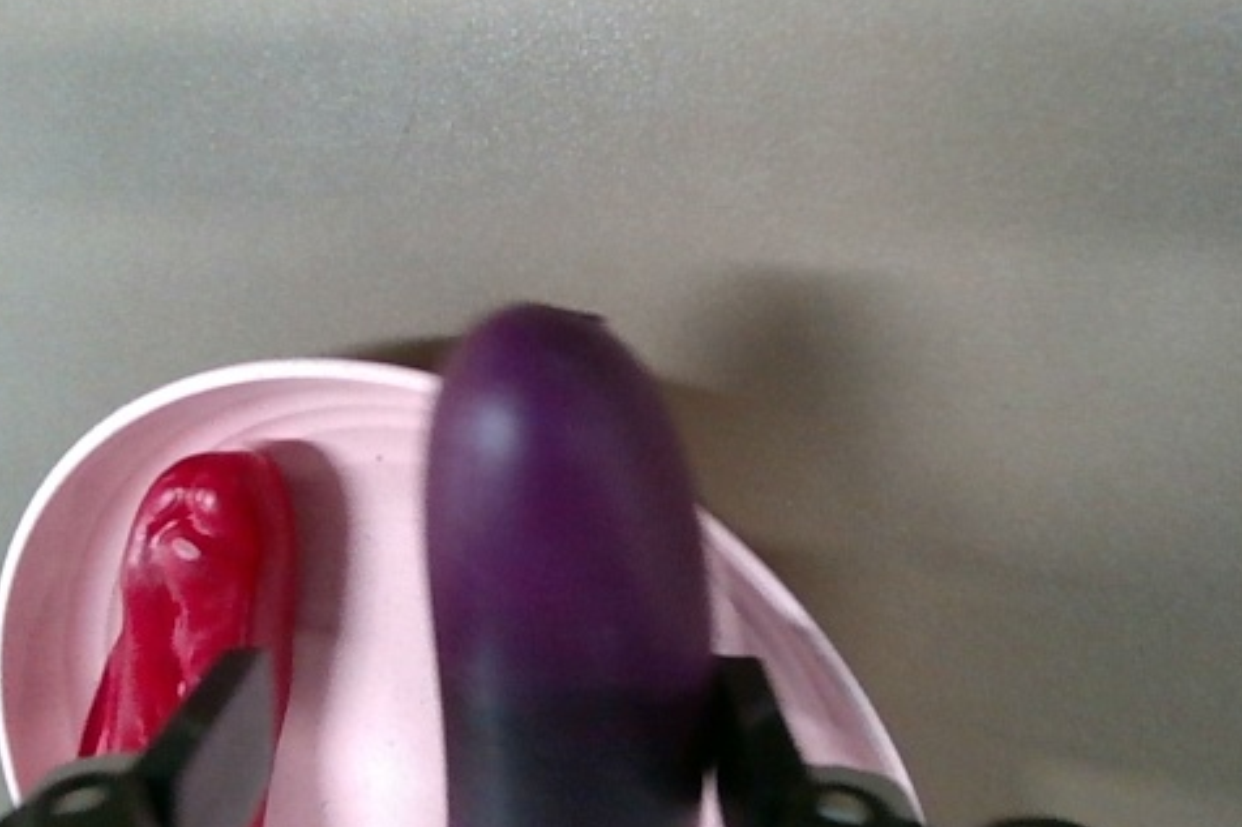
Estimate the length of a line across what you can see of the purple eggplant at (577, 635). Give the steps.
True span ≈ 3.6 cm
Endpoints: (435, 641), (709, 631)
Span in the image = sqrt((709 - 435)^2 + (641 - 631)^2) = 274 px
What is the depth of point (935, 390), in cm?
15.8
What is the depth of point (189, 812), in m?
0.122
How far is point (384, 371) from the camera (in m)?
0.163
